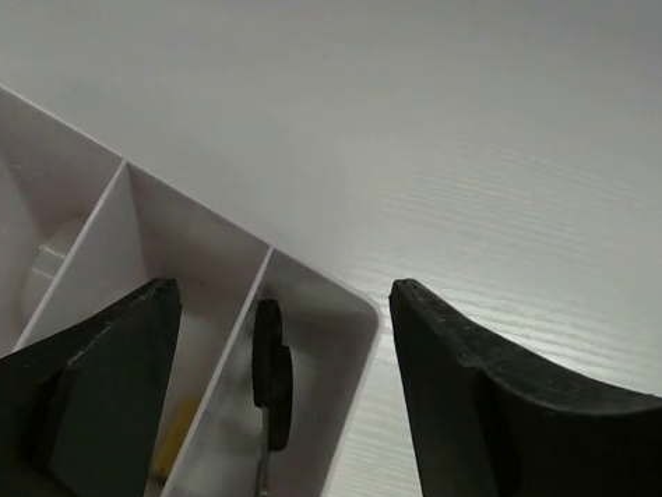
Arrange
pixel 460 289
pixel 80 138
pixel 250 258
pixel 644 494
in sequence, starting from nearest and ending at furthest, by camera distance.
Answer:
pixel 644 494 < pixel 80 138 < pixel 250 258 < pixel 460 289

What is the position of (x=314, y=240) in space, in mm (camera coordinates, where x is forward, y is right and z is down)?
(276, -8, -4)

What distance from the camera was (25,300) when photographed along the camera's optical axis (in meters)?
0.222

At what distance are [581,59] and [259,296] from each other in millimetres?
261

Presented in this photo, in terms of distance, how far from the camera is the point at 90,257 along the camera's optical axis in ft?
0.534

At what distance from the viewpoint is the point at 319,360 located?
250mm

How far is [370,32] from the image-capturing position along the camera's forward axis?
319 millimetres

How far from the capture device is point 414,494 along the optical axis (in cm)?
24.9

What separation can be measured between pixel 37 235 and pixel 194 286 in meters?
0.072

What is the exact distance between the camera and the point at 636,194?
31.3 cm

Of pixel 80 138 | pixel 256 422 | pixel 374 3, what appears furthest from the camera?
pixel 374 3

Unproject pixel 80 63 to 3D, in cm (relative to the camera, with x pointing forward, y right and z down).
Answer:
(28.5, -13.6, -10.0)

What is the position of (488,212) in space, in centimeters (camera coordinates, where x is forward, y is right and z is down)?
(29.6, 8.4, -1.9)

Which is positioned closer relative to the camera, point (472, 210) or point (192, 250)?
point (192, 250)

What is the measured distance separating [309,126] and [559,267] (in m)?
0.152

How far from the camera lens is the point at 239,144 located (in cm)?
28.5

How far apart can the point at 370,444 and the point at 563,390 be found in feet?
0.630

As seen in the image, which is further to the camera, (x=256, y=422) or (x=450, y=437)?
(x=256, y=422)

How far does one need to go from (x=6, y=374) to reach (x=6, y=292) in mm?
152

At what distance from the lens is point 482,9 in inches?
13.24

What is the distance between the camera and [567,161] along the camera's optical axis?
313mm

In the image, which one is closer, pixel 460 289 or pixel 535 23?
pixel 460 289

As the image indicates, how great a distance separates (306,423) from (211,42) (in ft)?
0.687
